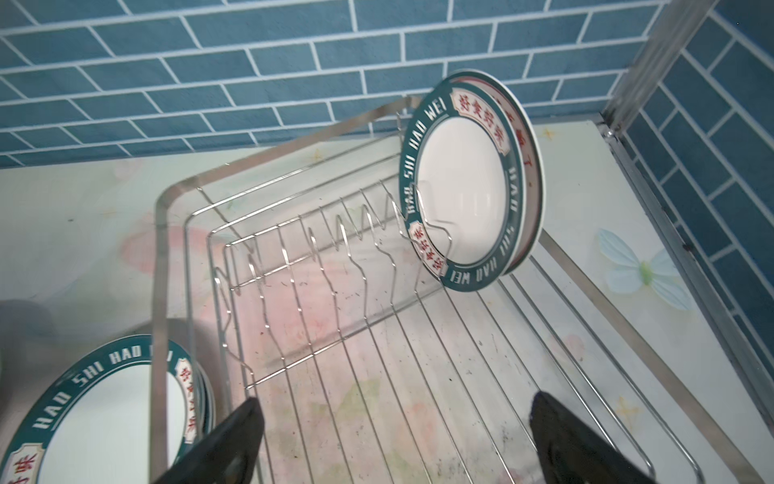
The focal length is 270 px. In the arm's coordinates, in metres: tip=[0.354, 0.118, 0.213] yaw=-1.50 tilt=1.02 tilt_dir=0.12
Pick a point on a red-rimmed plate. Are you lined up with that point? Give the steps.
Red-rimmed plate: pixel (534, 176)
Where the gripper would land if lowered vertically: (409, 423)
Offset right in the picture ≈ 0.099 m
Offset up in the picture ≈ 0.136 m
Picture right, in the arm's axes = (cos(yaw), sin(yaw)) = (cos(-1.50), sin(-1.50)) = (0.071, -0.997)
Picture up, in the arm's axes = (-sin(yaw), cos(yaw)) = (0.997, 0.071)
Move = offset right * picture right + offset up * picture up = 0.099 * (0.071, -0.997) + 0.136 * (0.997, 0.071) = (0.143, -0.089) m
Target = tip + move = (0.354, 0.118) + (0.143, -0.089) = (0.497, 0.029) m
Distance to move = sqrt(0.143^2 + (-0.089)^2) = 0.168 m
Lined up (within 0.02 m)? 0.168 >= 0.02, so no
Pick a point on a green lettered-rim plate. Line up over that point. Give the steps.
Green lettered-rim plate: pixel (460, 188)
Where the gripper would land if lowered vertically: (409, 423)
Offset right in the picture ≈ 0.063 m
Offset up in the picture ≈ 0.187 m
Picture right, in the arm's axes = (cos(yaw), sin(yaw)) = (cos(-1.50), sin(-1.50)) = (0.071, -0.997)
Picture up, in the arm's axes = (-sin(yaw), cos(yaw)) = (0.997, 0.071)
Move = offset right * picture right + offset up * picture up = 0.063 * (0.071, -0.997) + 0.187 * (0.997, 0.071) = (0.191, -0.050) m
Target = tip + move = (0.354, 0.118) + (0.191, -0.050) = (0.545, 0.068) m
Distance to move = sqrt(0.191^2 + (-0.050)^2) = 0.197 m
Lined up to begin with (within 0.02 m)? 0.197 >= 0.02, so no
